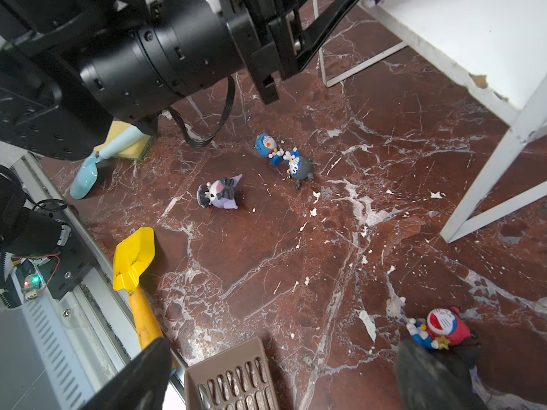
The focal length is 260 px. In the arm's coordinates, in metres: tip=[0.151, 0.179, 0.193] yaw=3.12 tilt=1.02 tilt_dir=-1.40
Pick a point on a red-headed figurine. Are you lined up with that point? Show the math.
Red-headed figurine: at (442, 323)
Spot straight below the gripper: (331, 356)
Offset right in the picture ≈ 0.099 m
Offset up in the picture ≈ 0.021 m
Picture right, in the arm's axes = (cos(yaw), sin(yaw)) = (cos(3.12), sin(3.12)) = (-1.000, 0.022)
Picture up, in the arm's axes = (-sin(yaw), cos(yaw)) = (-0.022, -1.000)
Move = offset right × picture right + offset up × picture up = 0.099 × (-1.000, 0.022) + 0.021 × (-0.022, -1.000) = (-0.099, -0.019) m
New position = tip + move = (0.151, 0.179) + (-0.099, -0.019) = (0.052, 0.160) m
Distance to move = √((-0.099)² + (-0.019)²) = 0.101 m
Lined up (within 0.02 m)? 0.101 ≥ 0.02, so no
